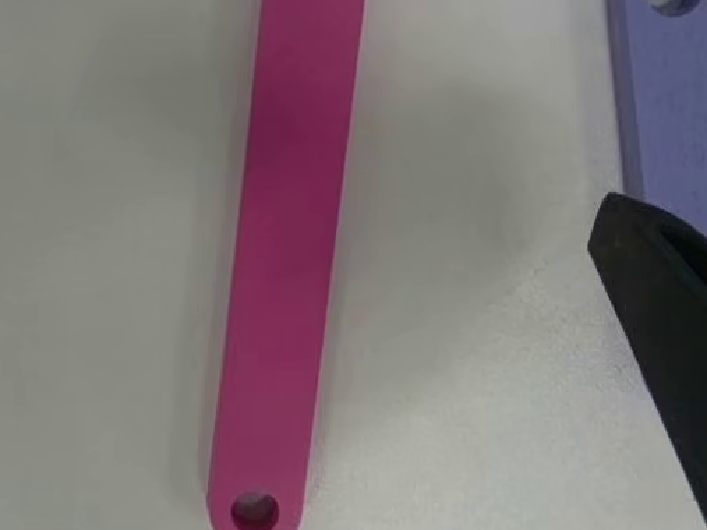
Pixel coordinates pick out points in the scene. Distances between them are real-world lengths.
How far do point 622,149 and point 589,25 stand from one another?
24 mm

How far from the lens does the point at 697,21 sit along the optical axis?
170 millimetres

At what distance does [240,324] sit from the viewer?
0.540 ft

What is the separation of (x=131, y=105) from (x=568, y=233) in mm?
85

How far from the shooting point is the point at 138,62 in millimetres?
162

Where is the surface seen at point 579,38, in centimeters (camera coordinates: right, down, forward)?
(4.0, -4.1, 17.5)

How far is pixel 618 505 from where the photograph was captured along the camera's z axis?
0.189 meters

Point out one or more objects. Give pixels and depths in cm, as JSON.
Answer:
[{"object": "purple bar", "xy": [677, 96], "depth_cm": 17.2}]

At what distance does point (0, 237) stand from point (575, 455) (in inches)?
4.68

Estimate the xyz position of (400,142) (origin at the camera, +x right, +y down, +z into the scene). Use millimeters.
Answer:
(8, -23, 172)

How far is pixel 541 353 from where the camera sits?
182 mm

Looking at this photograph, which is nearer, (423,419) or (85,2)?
(85,2)

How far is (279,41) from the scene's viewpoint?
0.521ft

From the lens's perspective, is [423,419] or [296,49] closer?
[296,49]

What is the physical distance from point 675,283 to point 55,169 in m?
0.108

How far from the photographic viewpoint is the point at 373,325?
176 mm

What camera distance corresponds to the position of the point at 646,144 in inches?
6.78
